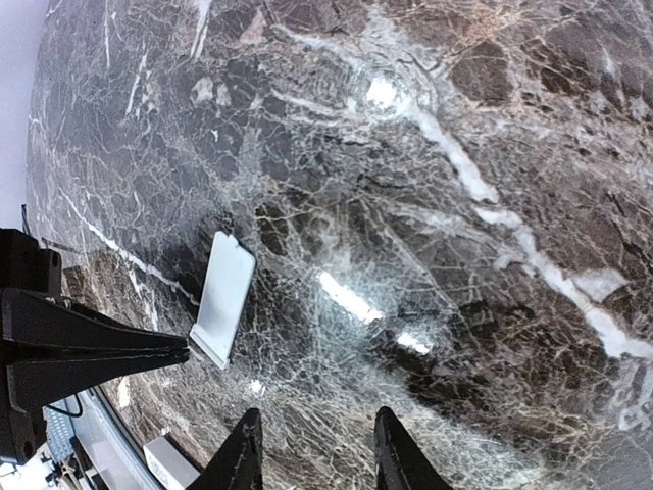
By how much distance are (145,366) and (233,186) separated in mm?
82

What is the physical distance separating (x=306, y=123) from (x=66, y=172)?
0.29 meters

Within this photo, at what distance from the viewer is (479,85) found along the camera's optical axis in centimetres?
7.5

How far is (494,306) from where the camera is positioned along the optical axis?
8.3 centimetres

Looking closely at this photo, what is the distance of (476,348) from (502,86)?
7.0 cm

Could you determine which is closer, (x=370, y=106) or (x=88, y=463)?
(x=370, y=106)

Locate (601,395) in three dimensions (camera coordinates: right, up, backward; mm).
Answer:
(77, -41, -67)

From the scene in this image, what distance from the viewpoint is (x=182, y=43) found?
139mm

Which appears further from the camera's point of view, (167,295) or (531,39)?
(167,295)

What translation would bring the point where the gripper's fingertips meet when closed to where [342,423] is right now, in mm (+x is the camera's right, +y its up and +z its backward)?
(9, -15, -27)

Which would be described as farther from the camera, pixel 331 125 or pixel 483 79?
pixel 331 125

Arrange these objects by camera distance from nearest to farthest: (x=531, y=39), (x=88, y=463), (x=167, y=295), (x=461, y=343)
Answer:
(x=531, y=39) → (x=461, y=343) → (x=167, y=295) → (x=88, y=463)

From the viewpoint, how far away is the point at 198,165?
14.3cm

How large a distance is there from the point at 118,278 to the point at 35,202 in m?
0.34

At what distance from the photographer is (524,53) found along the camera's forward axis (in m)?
0.07

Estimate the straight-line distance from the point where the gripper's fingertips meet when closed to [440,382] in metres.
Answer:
0.04

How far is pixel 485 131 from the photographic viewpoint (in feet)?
0.25

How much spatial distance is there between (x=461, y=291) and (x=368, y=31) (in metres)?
0.08

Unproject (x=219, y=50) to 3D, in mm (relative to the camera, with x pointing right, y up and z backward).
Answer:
(-40, 81, -125)

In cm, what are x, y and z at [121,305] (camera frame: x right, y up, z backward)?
(-14.2, -4.3, -22.4)

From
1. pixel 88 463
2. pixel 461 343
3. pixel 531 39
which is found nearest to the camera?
pixel 531 39

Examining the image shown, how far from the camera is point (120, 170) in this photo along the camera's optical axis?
192 millimetres

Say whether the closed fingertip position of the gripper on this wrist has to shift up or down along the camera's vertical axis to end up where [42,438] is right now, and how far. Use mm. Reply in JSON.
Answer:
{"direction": "down", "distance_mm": 37}

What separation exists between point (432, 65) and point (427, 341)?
0.254ft

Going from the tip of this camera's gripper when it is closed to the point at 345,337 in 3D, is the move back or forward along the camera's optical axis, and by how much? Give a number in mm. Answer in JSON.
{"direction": "forward", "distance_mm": 20}

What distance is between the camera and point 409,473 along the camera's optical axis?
0.06 meters

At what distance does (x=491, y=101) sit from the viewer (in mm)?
75
